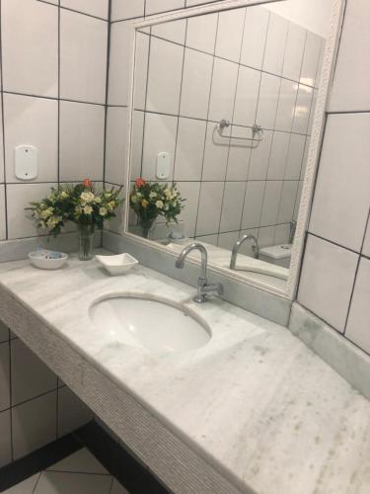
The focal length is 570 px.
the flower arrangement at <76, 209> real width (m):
0.3
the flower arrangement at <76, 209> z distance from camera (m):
1.7
